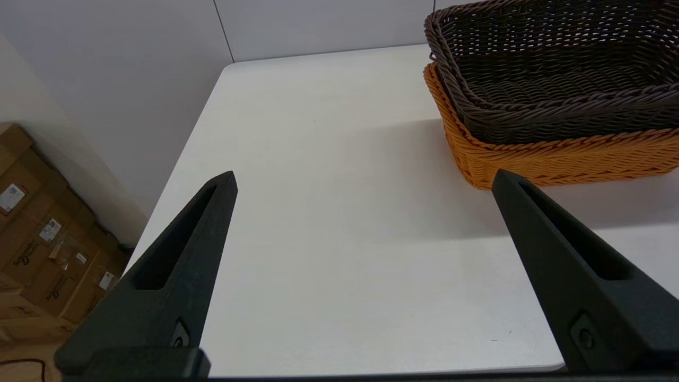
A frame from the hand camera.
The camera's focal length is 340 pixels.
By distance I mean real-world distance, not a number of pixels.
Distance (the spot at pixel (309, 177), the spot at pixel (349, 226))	3.7 in.
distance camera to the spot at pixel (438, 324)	11.3 in.
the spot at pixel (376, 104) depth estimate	21.0 in.
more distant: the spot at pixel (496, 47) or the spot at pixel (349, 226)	The spot at pixel (496, 47).
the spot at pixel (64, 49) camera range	23.6 in.
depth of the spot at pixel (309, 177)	16.8 in.
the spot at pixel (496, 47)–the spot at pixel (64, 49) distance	28.1 in.
